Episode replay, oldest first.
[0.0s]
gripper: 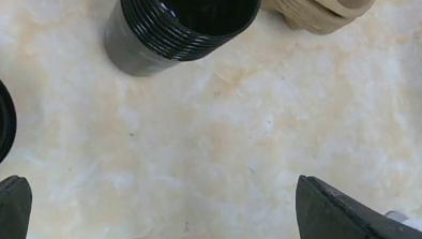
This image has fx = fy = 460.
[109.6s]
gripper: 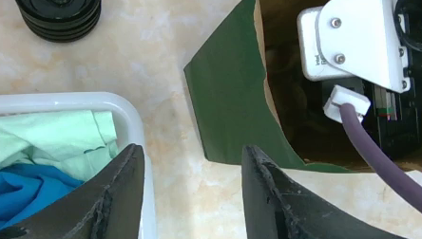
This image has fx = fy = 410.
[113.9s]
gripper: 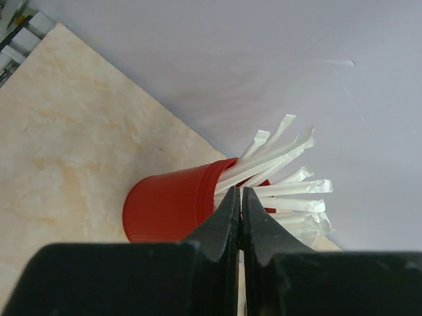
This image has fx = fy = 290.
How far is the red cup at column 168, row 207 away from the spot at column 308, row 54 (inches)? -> Best guess: 8.7 inches.
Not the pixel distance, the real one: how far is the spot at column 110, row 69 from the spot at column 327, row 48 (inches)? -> It's about 10.5 inches.
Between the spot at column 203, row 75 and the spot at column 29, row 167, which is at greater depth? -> The spot at column 203, row 75, it's more distant.
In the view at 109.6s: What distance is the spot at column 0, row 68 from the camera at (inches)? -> I'd say 18.0 inches.
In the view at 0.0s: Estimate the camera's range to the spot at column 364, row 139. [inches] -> Estimated at 21.9 inches.
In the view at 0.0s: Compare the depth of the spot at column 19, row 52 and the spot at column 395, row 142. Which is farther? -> The more distant is the spot at column 395, row 142.
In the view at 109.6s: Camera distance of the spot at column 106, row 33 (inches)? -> Close to 19.2 inches.
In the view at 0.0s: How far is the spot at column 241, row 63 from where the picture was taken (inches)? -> Maybe 19.3 inches.
